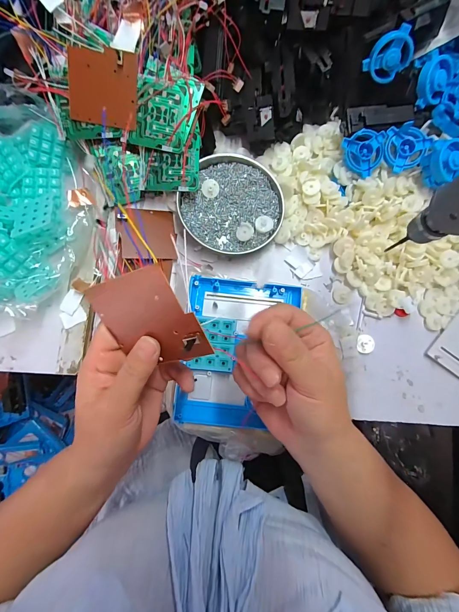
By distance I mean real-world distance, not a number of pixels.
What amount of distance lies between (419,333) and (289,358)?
0.944ft

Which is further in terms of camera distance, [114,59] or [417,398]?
[417,398]

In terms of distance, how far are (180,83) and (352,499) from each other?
456mm

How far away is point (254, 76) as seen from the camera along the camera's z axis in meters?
0.378

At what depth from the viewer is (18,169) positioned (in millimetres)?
368

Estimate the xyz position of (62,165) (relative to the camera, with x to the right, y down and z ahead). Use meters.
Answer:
(-0.218, -0.184, 0.381)

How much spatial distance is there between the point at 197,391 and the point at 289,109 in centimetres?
36.3

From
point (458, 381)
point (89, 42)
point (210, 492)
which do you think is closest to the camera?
point (210, 492)

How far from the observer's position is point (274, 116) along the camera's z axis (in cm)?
37.5

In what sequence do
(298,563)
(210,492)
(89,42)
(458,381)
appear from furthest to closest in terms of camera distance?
(458,381)
(89,42)
(210,492)
(298,563)

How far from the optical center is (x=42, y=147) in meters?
0.373

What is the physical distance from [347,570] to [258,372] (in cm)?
17.3

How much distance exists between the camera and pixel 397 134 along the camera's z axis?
359 millimetres

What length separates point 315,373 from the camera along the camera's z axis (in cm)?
18.8

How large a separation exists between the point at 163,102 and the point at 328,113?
0.234 metres

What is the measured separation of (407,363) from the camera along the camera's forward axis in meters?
0.373

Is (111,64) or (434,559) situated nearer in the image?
(434,559)

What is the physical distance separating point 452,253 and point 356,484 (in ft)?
1.030

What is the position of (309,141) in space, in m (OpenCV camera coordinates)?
(0.113, -0.232, 0.410)

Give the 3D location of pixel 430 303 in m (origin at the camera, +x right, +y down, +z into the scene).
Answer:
(0.263, -0.003, 0.381)

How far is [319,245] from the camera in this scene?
1.269 feet

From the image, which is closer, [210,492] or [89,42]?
[210,492]

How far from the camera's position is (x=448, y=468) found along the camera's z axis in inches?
31.37
